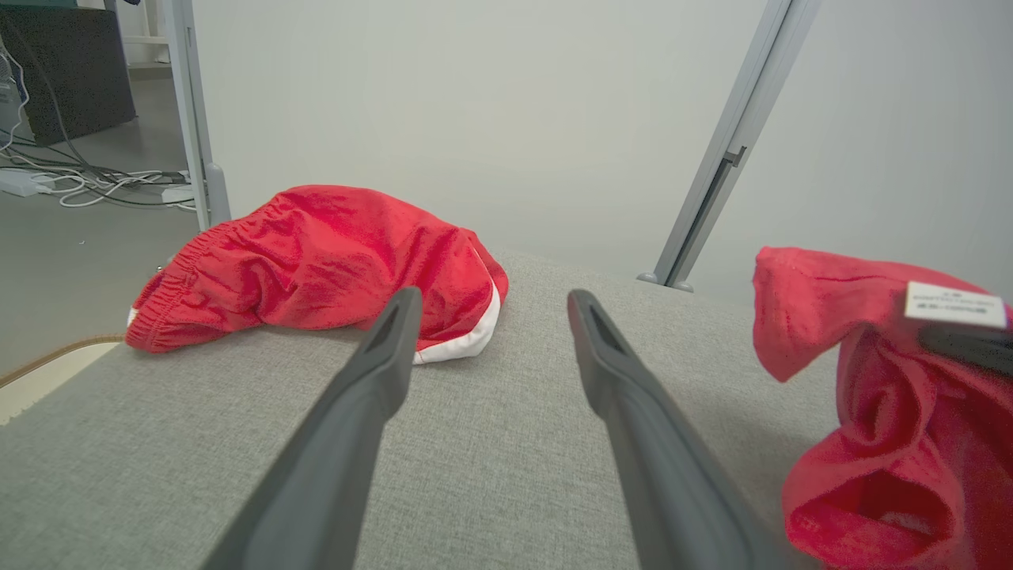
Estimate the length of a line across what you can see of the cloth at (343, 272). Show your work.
Physical span ~ 23.8 cm
Endpoints: (167, 265), (507, 280)
Apparent span = sqrt((507 - 167)**2 + (280 - 265)**2) = 340 px
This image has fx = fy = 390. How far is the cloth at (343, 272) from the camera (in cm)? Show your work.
Distance from the camera = focal length * physical span / apparent span = 390 * 23.8 / 340 = 27.3 cm
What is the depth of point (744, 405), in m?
0.284
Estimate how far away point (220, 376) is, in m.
0.243
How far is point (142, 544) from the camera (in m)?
0.160
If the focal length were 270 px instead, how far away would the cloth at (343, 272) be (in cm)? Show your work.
Distance from the camera = focal length * physical span / apparent span = 270 * 23.8 / 340 = 18.9 cm
